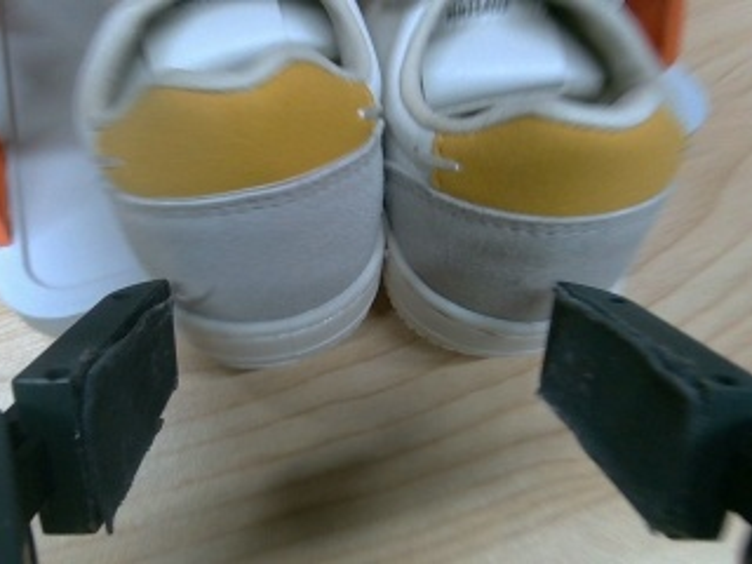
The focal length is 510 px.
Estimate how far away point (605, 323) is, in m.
0.076
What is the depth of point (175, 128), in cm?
8.3
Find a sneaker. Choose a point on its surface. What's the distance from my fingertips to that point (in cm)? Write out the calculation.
Where the fingertips would meet: at (353, 316), depth ≈ 11.4 cm
Sneaker: at (231, 125), depth ≈ 8.2 cm
Ahead = object depth − fingertip depth = 8.2 − 11.4 = -3.2 cm
Right of the fingertips ≈ -2.2 cm
Down from the fingertips ≈ -3.3 cm
Straight-line distance = √(ahead² + right² + down²) = √((-3.2)² + (-2.2)² + (-3.3)²) = 5.1 cm
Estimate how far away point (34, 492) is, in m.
0.063
